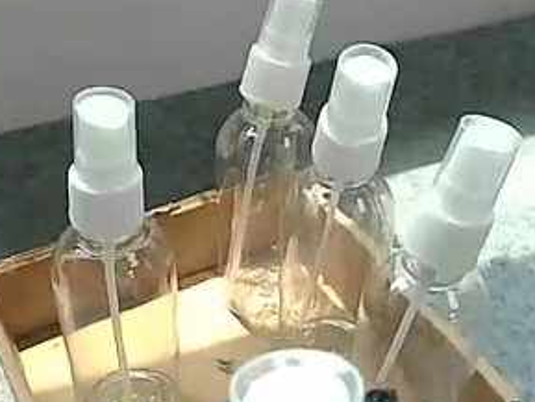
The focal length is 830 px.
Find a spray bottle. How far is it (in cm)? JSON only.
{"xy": [428, 278], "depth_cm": 24.8}
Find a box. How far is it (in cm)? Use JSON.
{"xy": [13, 289], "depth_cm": 34.2}
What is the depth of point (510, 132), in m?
0.225
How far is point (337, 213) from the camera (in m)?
0.289
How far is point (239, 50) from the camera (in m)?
0.489
